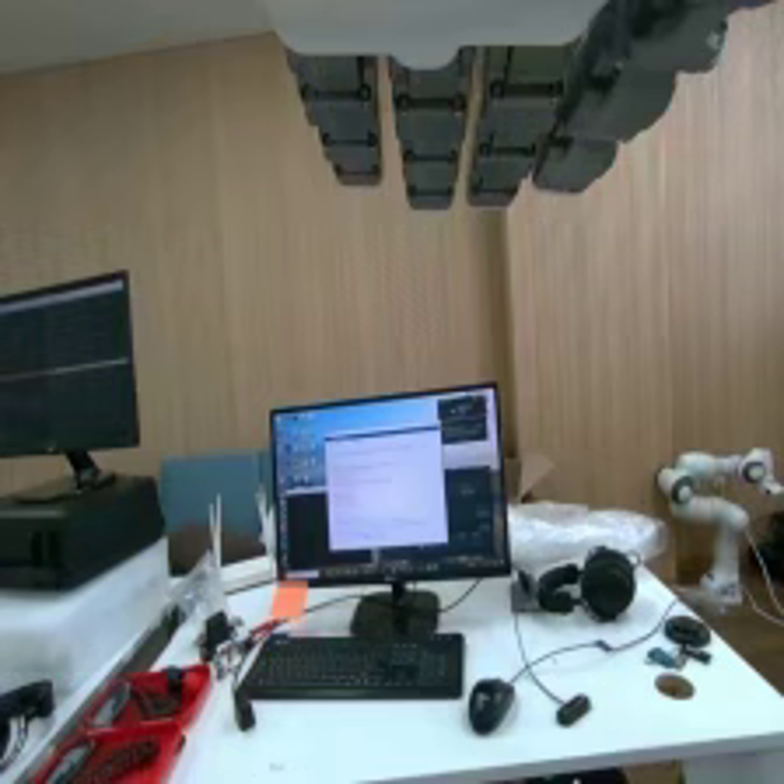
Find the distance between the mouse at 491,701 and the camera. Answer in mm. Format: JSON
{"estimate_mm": 794}

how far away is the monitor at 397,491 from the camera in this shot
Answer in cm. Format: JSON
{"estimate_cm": 109.4}

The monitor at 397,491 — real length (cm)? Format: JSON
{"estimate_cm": 51.8}

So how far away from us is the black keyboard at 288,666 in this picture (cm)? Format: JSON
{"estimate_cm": 97.8}

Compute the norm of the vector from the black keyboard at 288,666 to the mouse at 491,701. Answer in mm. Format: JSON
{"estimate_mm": 423}

